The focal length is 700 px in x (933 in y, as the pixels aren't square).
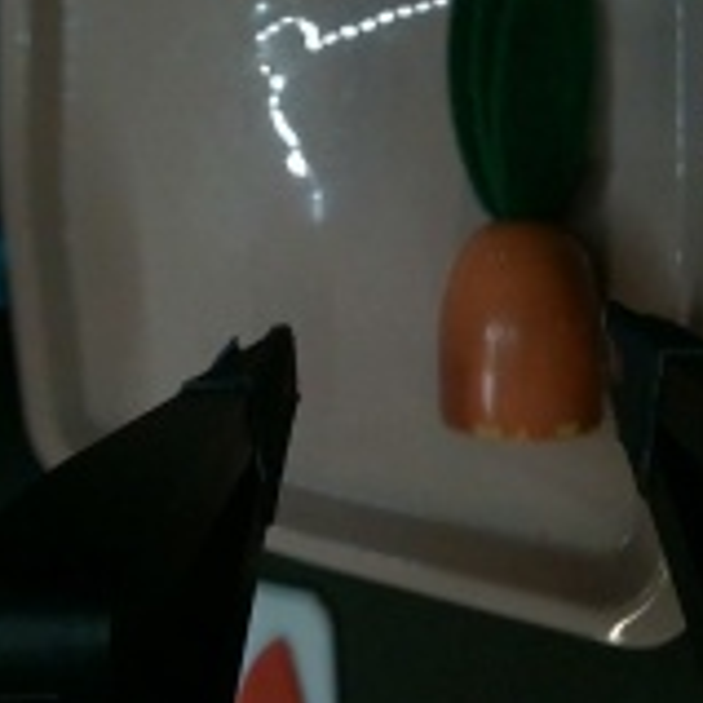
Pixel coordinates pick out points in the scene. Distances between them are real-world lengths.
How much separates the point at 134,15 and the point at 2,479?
0.437 feet

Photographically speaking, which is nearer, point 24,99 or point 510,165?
point 510,165

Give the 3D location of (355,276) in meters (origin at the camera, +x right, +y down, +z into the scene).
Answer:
(0.001, -0.015, 0.181)

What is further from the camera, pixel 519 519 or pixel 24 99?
pixel 24 99

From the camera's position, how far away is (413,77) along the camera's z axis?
165 millimetres

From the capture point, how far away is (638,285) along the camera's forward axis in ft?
0.503

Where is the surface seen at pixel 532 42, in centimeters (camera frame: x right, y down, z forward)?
(3.9, -5.0, 14.4)

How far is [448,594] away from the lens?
18.1 centimetres

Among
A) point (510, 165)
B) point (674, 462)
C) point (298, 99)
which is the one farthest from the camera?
point (298, 99)

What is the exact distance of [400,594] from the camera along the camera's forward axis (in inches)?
7.67

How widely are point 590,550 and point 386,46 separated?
0.105 meters

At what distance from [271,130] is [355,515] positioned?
8.1 cm

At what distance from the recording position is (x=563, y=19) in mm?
143

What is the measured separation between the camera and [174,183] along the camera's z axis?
201 millimetres

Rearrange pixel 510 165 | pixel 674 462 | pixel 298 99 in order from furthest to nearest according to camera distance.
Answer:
pixel 298 99 > pixel 510 165 > pixel 674 462

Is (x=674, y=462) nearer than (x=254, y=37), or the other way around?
(x=674, y=462)

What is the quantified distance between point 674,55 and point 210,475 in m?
0.115

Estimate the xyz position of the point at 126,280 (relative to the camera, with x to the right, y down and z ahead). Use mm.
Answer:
(-67, -16, 214)

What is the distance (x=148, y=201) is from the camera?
0.206 meters

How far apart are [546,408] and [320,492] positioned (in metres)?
0.081

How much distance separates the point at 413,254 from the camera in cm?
17.3

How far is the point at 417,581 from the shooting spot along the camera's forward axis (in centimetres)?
18.4

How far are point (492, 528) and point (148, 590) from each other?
0.371 feet
